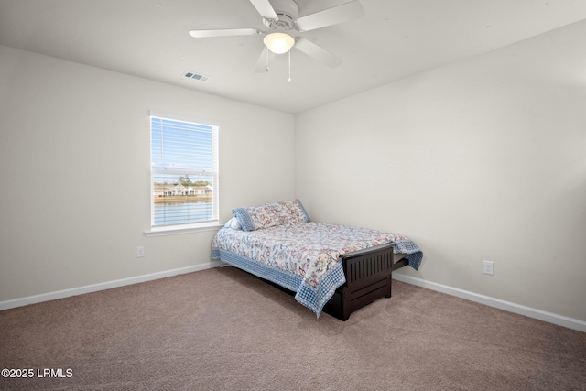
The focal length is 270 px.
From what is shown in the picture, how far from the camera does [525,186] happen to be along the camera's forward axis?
2400 mm

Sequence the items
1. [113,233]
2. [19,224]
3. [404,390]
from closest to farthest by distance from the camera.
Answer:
1. [404,390]
2. [19,224]
3. [113,233]

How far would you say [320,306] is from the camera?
84.6 inches

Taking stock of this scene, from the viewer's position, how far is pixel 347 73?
3100mm

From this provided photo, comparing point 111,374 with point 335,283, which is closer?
point 111,374

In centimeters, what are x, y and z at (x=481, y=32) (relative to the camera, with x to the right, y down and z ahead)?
(157, -136, 228)

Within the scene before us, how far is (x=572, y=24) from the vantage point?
217 cm

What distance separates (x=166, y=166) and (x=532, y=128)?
3845 millimetres

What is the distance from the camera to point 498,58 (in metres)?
2.54

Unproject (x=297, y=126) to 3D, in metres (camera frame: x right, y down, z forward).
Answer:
(0.07, -1.19, 4.75)

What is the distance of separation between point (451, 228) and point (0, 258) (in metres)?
4.36

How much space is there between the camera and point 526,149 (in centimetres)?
239

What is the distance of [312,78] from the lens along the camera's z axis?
3211 mm

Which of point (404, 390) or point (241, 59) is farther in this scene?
point (241, 59)

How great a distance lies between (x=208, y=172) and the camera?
380cm

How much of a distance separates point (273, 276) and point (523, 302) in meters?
2.26

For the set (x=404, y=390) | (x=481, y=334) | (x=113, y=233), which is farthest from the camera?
(x=113, y=233)

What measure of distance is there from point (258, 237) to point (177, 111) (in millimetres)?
1942

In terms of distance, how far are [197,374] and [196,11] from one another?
247cm

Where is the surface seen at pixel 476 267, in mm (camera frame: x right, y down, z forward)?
(1812, 714, 2697)

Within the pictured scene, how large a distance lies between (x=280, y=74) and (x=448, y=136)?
76.5 inches

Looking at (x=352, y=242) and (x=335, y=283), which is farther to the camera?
(x=352, y=242)

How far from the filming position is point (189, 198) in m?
3.70
